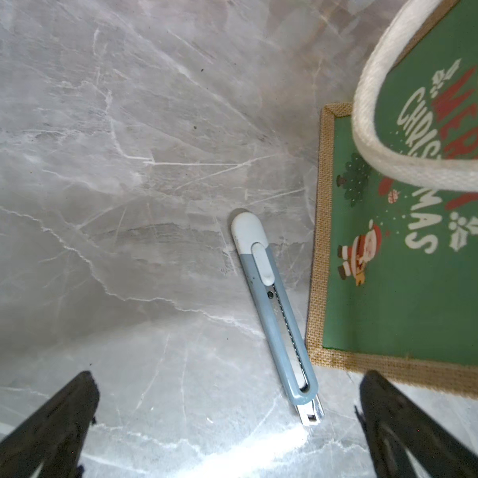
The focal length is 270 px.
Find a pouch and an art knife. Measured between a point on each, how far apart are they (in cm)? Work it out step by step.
Pouch: at (467, 268), depth: about 13.5 cm
Art knife: at (275, 310), depth: about 21.9 cm
Offset across the image: about 9.2 cm
Depth offset = 21.9 - 13.5 = 8.4 cm
Total distance = sqrt(offset across the image^2 + depth offset^2) = sqrt(9.2^2 + 8.4^2) = 12.5 cm
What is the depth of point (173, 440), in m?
0.183
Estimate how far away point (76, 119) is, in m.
0.215
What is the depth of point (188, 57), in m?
0.265
